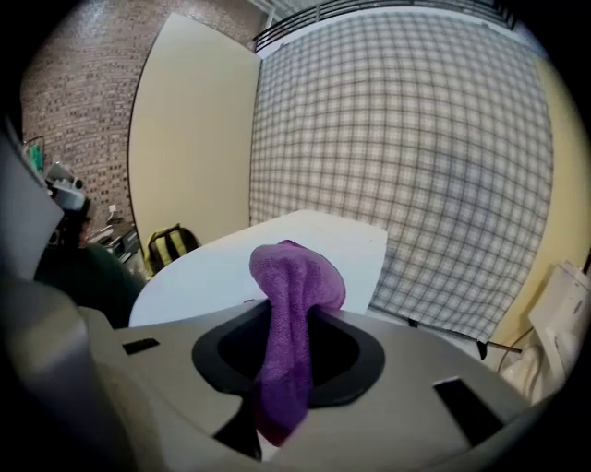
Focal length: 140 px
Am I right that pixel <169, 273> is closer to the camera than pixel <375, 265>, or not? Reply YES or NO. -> YES
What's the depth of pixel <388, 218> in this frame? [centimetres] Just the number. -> 57.0
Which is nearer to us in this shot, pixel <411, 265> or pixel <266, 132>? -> pixel <411, 265>
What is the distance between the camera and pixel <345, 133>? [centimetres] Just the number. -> 57.9
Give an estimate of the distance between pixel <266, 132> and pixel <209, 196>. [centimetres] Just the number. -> 65.4
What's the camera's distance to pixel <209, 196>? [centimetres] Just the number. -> 91.6
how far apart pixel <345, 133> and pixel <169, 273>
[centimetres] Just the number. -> 85.3
